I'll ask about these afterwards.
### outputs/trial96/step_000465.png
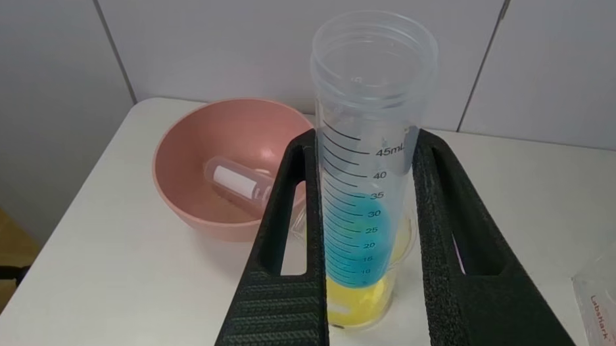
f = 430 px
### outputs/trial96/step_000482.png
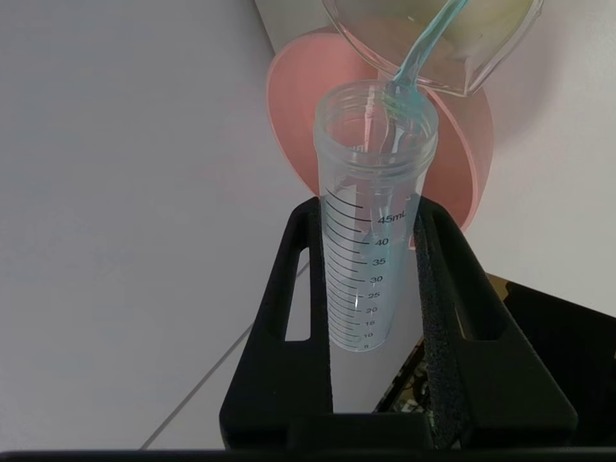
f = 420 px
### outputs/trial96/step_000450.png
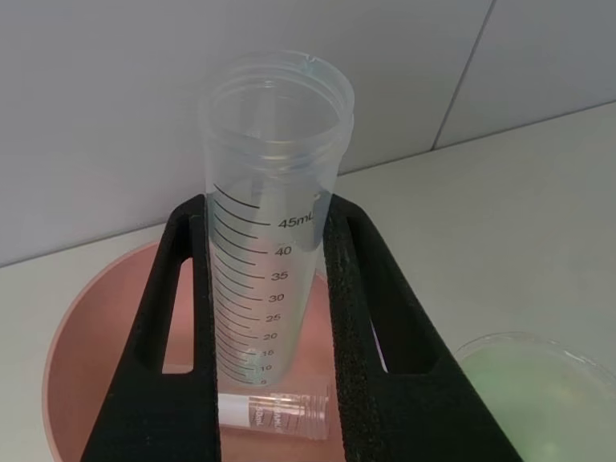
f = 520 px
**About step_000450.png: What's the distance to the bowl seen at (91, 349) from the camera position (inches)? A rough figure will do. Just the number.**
10

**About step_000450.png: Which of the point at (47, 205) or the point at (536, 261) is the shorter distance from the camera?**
point at (47, 205)

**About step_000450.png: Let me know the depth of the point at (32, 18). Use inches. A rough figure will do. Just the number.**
8

